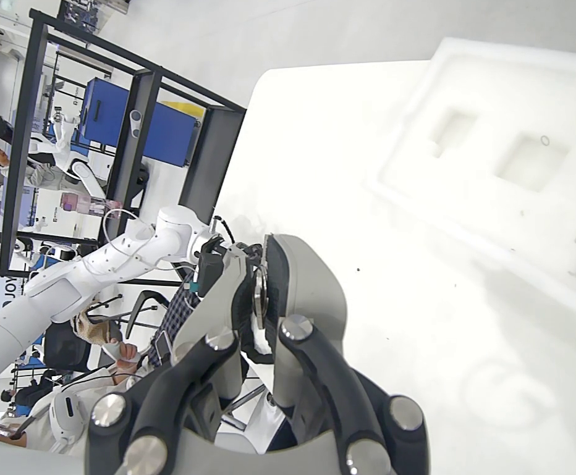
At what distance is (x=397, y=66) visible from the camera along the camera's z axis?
0.468 meters

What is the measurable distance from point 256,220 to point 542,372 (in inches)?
21.06

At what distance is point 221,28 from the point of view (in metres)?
2.405

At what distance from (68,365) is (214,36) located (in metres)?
3.391

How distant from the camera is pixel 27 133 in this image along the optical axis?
2.946 ft

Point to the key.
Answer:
(259, 296)

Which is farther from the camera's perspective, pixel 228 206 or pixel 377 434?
pixel 228 206

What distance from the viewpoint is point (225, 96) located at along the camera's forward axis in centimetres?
218.3

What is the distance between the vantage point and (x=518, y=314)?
12.24 inches

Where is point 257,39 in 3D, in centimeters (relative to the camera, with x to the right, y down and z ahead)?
(-21.1, -131.8, 197.9)

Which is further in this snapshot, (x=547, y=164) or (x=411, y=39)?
(x=411, y=39)

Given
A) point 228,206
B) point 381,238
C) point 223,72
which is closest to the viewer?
point 381,238

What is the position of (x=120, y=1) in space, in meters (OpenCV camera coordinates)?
(-2.907, -4.113, 4.893)

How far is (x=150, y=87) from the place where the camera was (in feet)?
3.082

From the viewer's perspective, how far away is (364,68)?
51.2 centimetres

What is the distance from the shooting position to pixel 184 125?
2234mm

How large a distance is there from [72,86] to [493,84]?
5.512m

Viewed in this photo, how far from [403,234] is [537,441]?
10.63 inches
